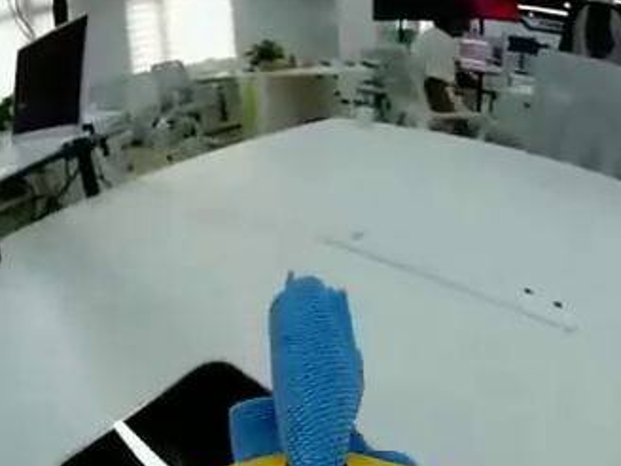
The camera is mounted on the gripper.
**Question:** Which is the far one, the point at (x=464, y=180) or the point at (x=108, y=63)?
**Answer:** the point at (x=108, y=63)

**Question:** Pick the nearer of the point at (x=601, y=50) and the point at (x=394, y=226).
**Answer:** the point at (x=394, y=226)

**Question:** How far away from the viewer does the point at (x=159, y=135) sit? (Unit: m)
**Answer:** approx. 4.06 m

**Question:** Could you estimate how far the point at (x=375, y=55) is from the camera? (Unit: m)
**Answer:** approx. 4.14 m

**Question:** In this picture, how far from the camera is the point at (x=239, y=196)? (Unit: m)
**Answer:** approx. 0.59 m

